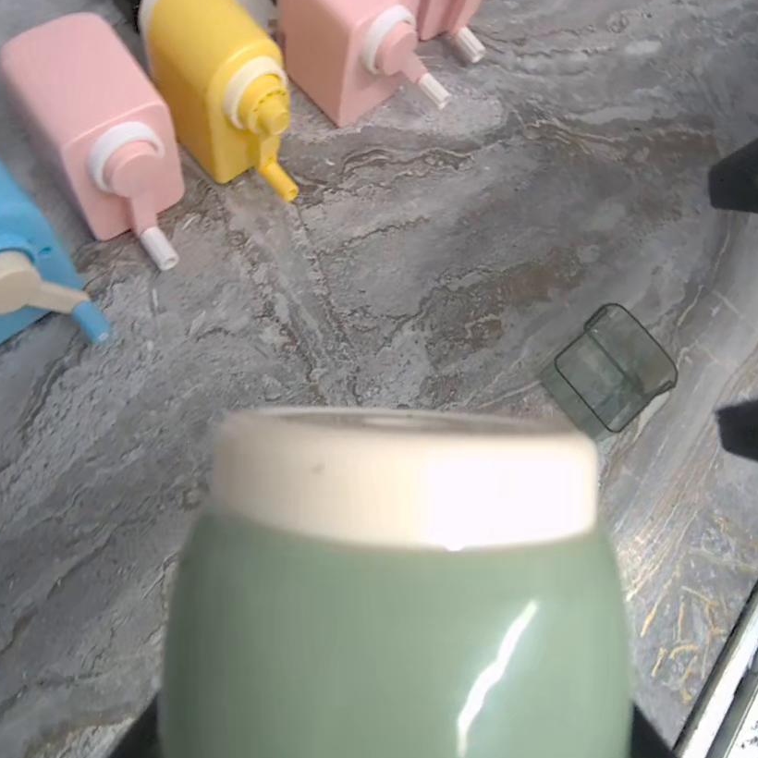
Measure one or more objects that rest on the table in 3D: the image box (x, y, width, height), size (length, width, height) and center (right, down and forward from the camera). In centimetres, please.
1. pink pump bottle: [1, 13, 183, 258]; [9.2, 5.5, 7.8]; [-13.0, -9.8, 30.8] cm

